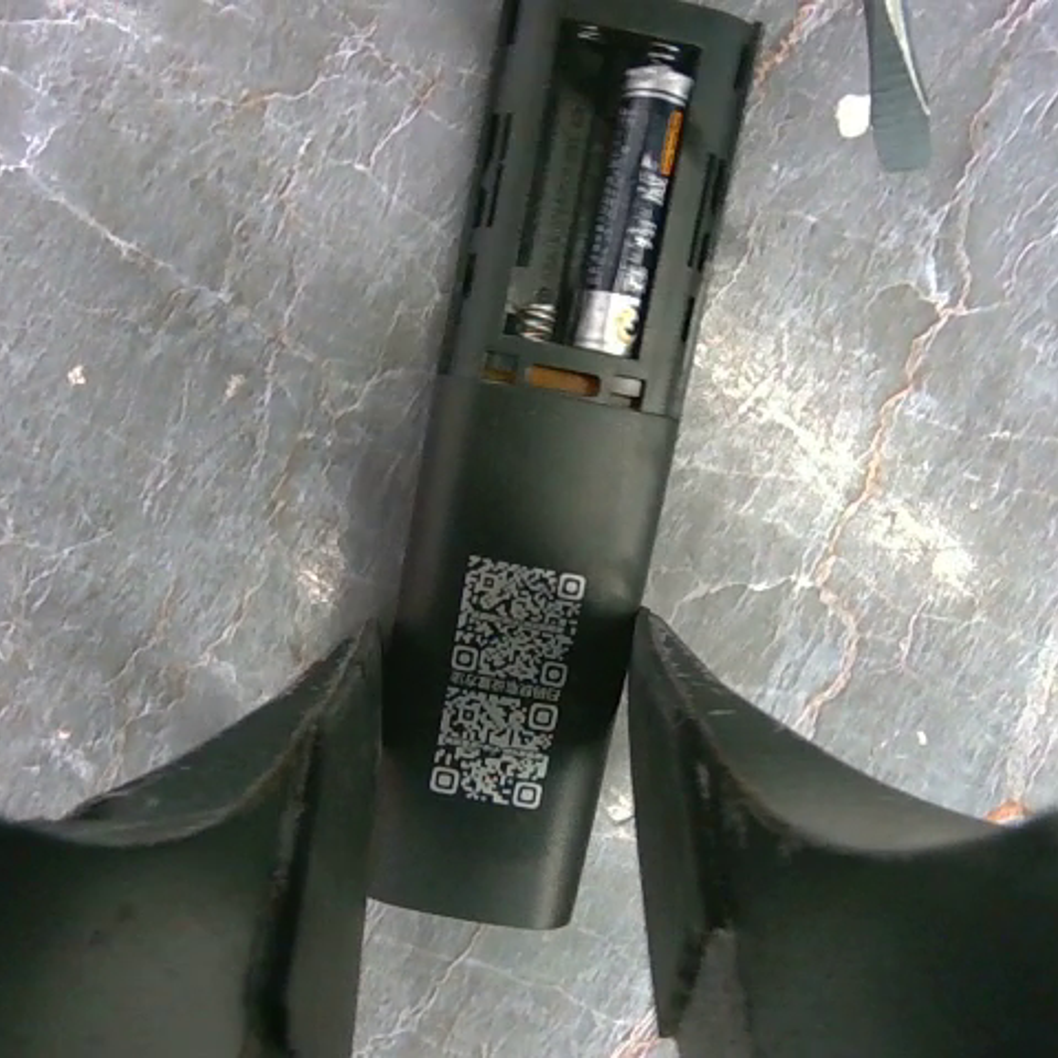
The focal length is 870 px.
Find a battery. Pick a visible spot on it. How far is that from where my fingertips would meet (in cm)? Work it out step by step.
Where the fingertips would meet: at (506, 644), depth ≈ 14.9 cm
Battery: at (622, 254), depth ≈ 13.1 cm
Ahead = object depth - fingertip depth = 13.1 - 14.9 = -1.8 cm
Right of the fingertips ≈ 1.8 cm
Down from the fingertips ≈ -6.1 cm
Distance = √(ahead² + right² + down²) = √((-1.8)² + 1.8² + (-6.1)²) = 6.6 cm
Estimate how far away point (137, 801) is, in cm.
7.7
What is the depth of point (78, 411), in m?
0.144
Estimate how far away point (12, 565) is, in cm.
14.8
